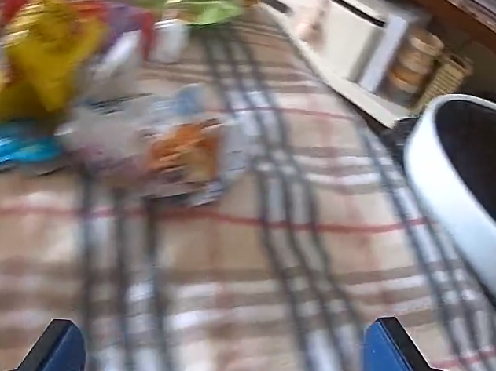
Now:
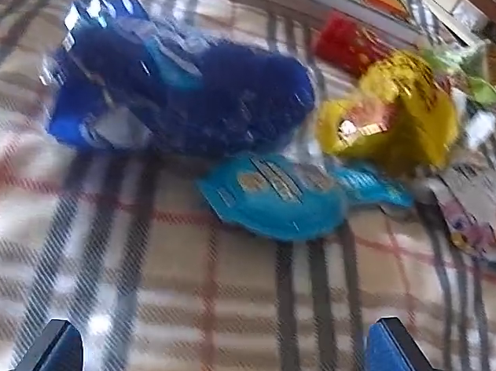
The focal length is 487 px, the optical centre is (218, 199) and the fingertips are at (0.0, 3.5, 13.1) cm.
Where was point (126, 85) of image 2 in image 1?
out of view
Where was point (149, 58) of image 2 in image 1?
out of view
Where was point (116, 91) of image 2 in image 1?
out of view
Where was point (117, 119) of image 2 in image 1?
out of view
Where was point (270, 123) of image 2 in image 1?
out of view
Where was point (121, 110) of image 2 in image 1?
out of view
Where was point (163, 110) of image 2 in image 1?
out of view
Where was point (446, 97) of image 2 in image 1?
[95, 31]
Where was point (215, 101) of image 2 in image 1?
out of view
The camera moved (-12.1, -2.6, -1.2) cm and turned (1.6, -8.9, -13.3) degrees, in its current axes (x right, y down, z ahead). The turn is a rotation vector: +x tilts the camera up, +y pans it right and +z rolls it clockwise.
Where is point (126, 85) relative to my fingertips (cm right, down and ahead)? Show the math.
In image 1: out of view, so can't triangulate
Depth ≈ 13.9 cm
Right of the camera ≈ -2.7 cm
Down from the camera ≈ -3.4 cm
From the fingertips = (right, down, depth) - fingertips = (-2.7, -3.4, 13.9) - (0.0, 3.5, 13.1) = (-2.7, -6.9, 0.8) cm
Between the fingers? no
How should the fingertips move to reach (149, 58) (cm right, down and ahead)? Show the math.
In image 1: out of view, so can't triangulate
Depth ≈ 14.5 cm
Right of the camera ≈ -2.1 cm
Down from the camera ≈ -4.4 cm
From the fingertips = (right, down, depth) - fingertips = (-2.1, -4.4, 14.5) - (0.0, 3.5, 13.1) = (-2.1, -7.9, 1.4) cm
Between the fingers? no
